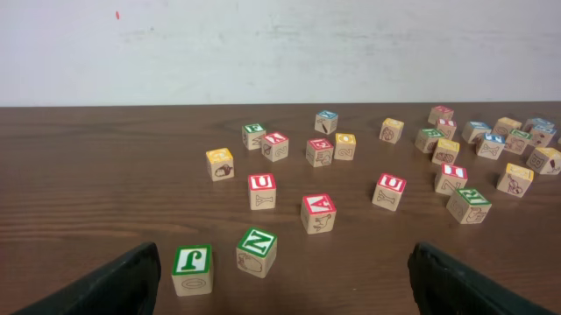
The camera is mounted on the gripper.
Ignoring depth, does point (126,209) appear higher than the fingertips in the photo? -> yes
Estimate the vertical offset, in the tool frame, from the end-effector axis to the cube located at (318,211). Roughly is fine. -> down by 11cm
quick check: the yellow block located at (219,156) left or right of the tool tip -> left
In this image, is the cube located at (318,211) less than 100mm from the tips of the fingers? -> no
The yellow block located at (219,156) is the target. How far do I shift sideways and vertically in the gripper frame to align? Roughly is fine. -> left by 8cm; down by 9cm
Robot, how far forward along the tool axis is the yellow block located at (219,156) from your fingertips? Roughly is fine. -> around 27cm
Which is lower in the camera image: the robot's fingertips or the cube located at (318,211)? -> the robot's fingertips
